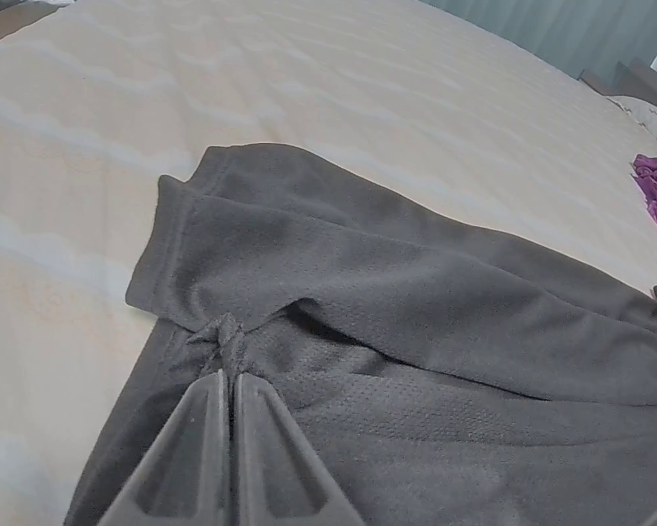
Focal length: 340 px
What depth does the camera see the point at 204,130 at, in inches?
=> Looks like 7.7 in.
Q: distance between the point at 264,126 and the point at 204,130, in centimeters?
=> About 4.3 cm.
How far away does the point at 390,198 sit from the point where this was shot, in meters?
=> 0.191 m.
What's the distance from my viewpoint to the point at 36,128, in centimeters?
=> Around 14.0 cm.
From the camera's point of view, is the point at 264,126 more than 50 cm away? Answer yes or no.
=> no
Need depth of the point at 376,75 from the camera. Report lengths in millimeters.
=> The camera is 345 mm from the point at 376,75.
